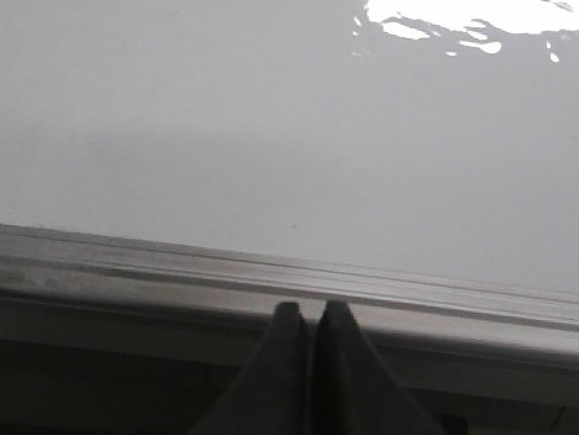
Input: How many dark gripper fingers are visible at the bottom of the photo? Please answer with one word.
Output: Two
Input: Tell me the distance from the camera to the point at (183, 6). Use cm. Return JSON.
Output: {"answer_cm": 20.1}
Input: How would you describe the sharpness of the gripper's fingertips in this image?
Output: Blurry and out of focus
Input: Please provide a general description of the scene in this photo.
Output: A smooth, glossy, pale grey or white surface fills most of the view, with a bright reflection towards the upper right. A grey metallic edge runs across the photo beneath it, and the area below that is dark. Two dark gripper fingers extend into view from the bottom.
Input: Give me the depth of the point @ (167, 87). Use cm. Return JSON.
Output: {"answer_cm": 19.9}
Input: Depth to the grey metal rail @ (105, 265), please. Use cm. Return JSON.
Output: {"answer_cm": 19.1}
